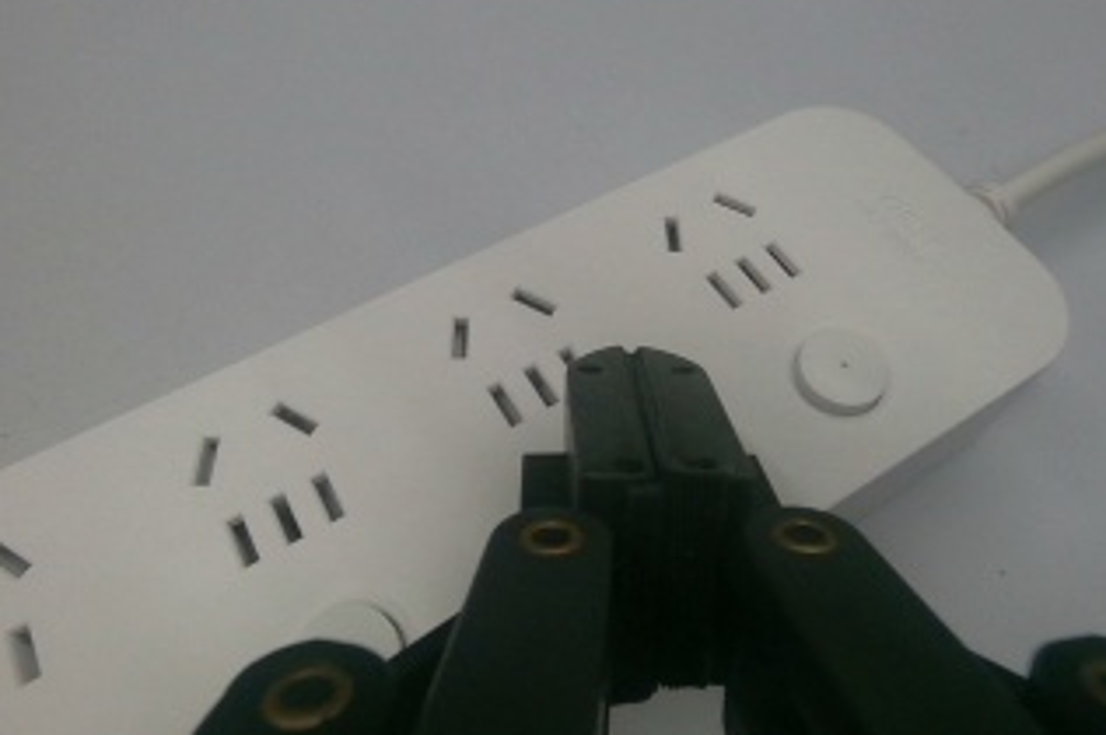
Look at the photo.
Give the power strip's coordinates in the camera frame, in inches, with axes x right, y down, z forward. (-2.6, 1.3, 4.0)
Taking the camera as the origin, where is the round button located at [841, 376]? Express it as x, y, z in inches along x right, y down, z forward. (1.8, 0.1, 4.7)
